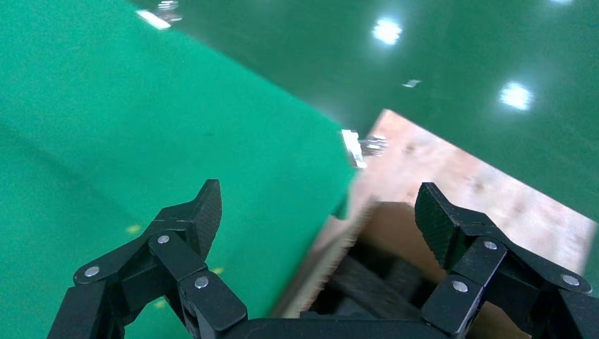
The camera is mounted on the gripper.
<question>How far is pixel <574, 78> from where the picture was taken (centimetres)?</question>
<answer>That's 55.4cm.</answer>
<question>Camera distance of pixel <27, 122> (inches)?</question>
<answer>Looks like 21.4in.</answer>
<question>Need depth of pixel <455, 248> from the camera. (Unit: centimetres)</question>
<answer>Somewhere near 11.5cm.</answer>
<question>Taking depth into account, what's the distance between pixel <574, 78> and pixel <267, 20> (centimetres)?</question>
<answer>Roughly 58.0cm in a straight line.</answer>
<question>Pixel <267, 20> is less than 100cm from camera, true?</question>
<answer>yes</answer>
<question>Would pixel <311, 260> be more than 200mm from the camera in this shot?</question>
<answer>yes</answer>
